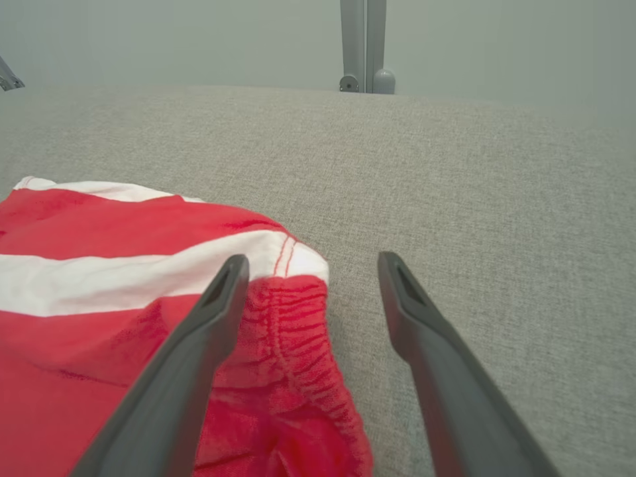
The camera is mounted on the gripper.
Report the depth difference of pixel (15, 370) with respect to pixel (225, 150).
That's about -13.4 cm.
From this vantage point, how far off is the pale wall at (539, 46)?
Roughly 49.3 cm.
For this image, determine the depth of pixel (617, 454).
Depth: 12.3 cm.
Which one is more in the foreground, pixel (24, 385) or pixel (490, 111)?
Closer: pixel (24, 385)
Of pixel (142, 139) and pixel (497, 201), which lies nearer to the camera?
The nearer one is pixel (497, 201).
